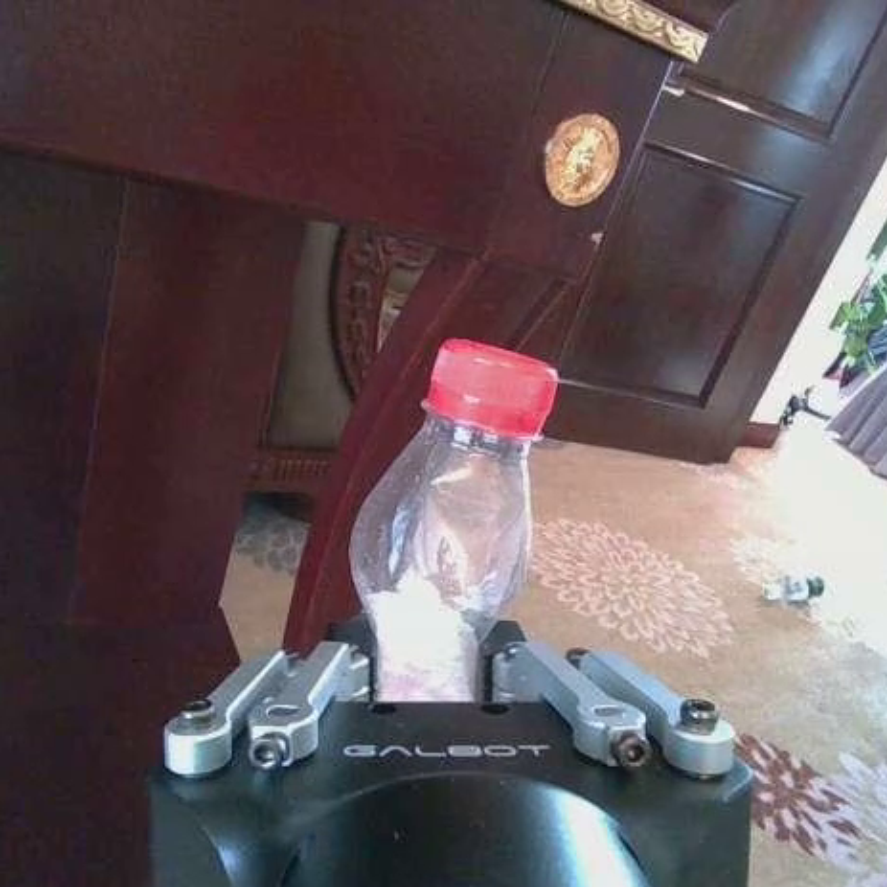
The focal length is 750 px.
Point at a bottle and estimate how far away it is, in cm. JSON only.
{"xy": [790, 589], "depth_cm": 164.0}
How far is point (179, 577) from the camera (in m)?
0.899
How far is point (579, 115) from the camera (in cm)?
35.1
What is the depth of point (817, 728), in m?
1.257
